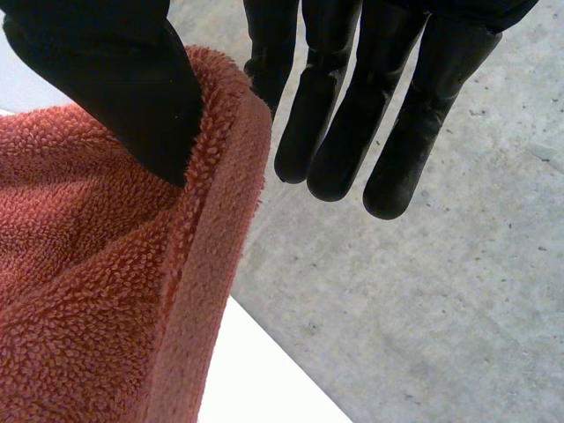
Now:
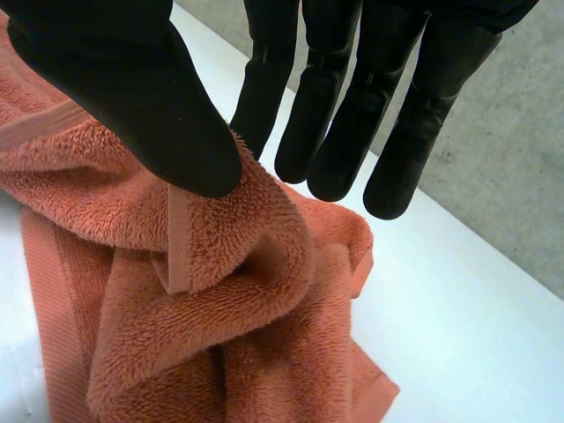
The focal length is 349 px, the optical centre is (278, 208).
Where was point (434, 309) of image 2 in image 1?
out of view
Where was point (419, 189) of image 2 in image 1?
[288, 356]
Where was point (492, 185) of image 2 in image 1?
[348, 359]
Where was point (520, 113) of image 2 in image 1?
[367, 299]
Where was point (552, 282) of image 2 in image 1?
out of view
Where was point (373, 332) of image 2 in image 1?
out of view
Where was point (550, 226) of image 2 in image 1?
[395, 403]
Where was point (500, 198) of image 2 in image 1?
[356, 373]
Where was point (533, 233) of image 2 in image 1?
[382, 409]
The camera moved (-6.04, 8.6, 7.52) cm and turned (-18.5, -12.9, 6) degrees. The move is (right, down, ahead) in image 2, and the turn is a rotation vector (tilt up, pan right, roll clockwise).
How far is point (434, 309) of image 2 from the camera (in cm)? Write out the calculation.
In image 1: out of view, so can't triangulate
Depth by eye ≈ 40.7 cm
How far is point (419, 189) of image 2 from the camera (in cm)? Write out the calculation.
In image 1: (288, 356)
Lens distortion: small
Corrected for the turn = (288, 356) rotated by (18.5, 12.9, -6) degrees = (374, 232)
Disparity in x = 374 - 419 = -45 px
Pixels from centre = 374 - 278 = 96 px
Depth = (focal length * move right - pixels from centre * move ahead) / disparity = (349 * (-6.04) - 96 * 7.52) / (-45) = (-2107.96 - 721.92) / (-45) = -2829.88 / (-45) = 62.9 cm
